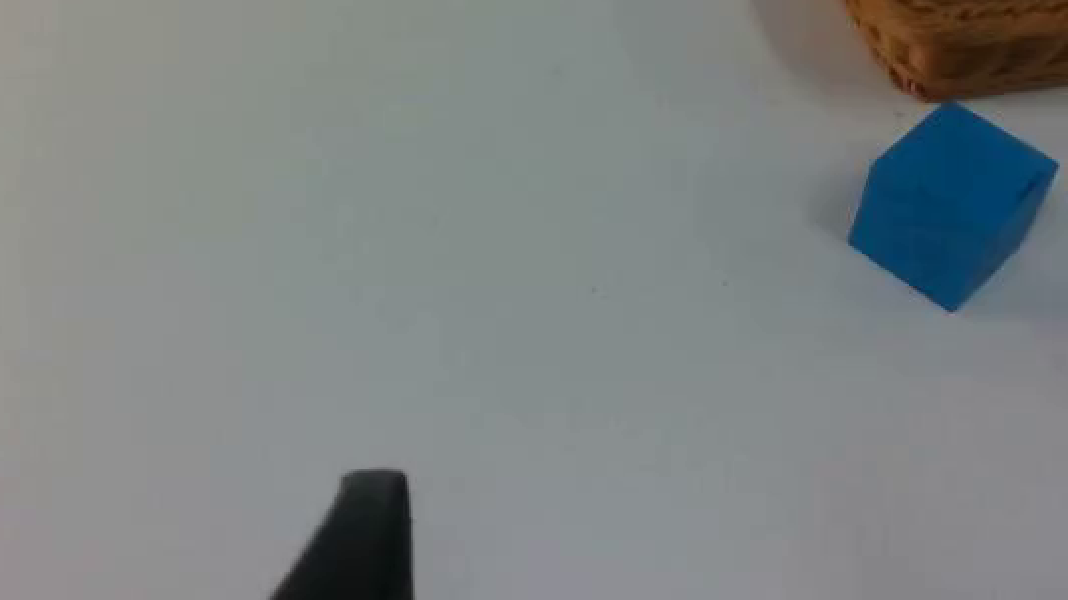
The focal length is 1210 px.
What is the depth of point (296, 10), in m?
0.610
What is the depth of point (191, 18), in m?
0.610
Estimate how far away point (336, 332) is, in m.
0.477
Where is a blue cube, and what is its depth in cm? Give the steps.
Location: (951, 199)
Opposite edges: (899, 275), (997, 128)
Size in the image = √((997 − 899)² + (275 − 128)²) = 177 px
True size ≈ 6.6 cm
Depth = focal length × true size ÷ size in the image = 1210 × 6.6 ÷ 177 = 45.1 cm
